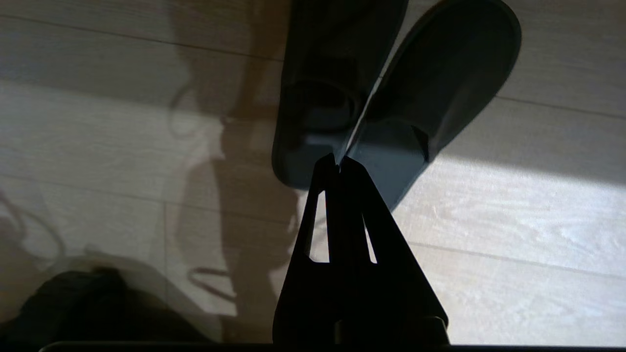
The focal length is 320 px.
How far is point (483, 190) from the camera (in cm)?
38.0
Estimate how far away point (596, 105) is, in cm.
33.7
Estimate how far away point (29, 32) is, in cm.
34.6
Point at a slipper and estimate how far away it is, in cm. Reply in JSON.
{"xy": [453, 61], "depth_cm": 29.0}
